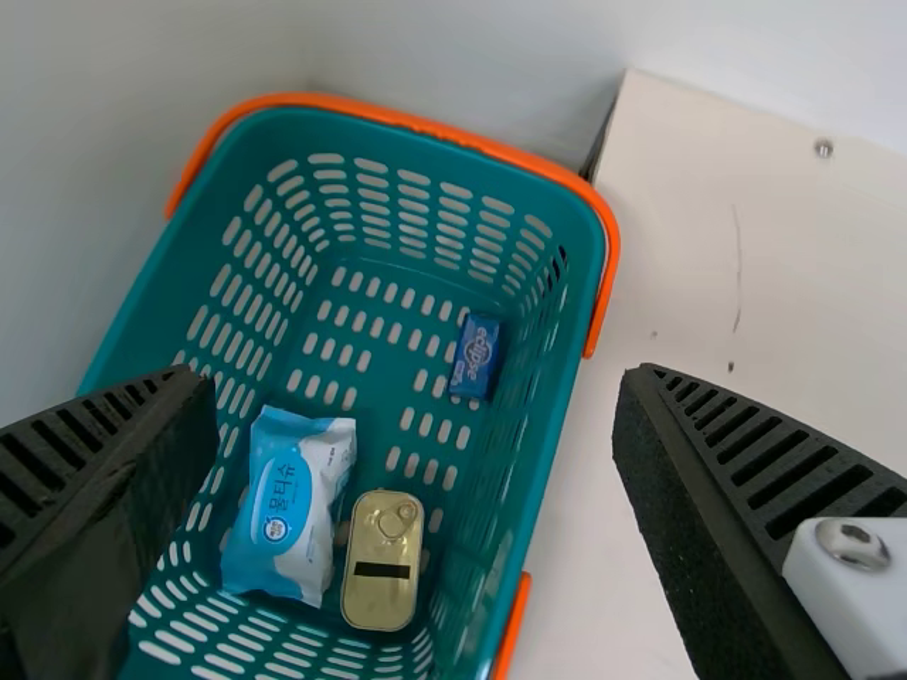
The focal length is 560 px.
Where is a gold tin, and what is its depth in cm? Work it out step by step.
Location: (381, 558)
Opposite edges: (346, 557), (420, 564)
Size in the image = √((420 - 346)² + (564 - 557)²) = 74 px
Physical size ≈ 5.7 cm
Distance from the camera = focal length · physical size / size in the image = 560 · 5.7 / 74 = 43.1 cm
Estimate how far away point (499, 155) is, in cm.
37.2
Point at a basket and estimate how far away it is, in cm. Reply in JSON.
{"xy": [158, 284], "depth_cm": 32.3}
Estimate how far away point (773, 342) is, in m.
0.392
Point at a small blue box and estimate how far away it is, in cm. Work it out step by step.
Location: (476, 357)
Opposite edges: (466, 396), (486, 318)
Size in the image = √((486 - 466)² + (396 - 318)²) = 81 px
Physical size ≈ 7.5 cm
Distance from the camera = focal length · physical size / size in the image = 560 · 7.5 / 81 = 51.9 cm
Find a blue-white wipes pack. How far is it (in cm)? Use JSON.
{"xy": [288, 502], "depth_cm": 42.6}
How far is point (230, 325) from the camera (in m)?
0.414
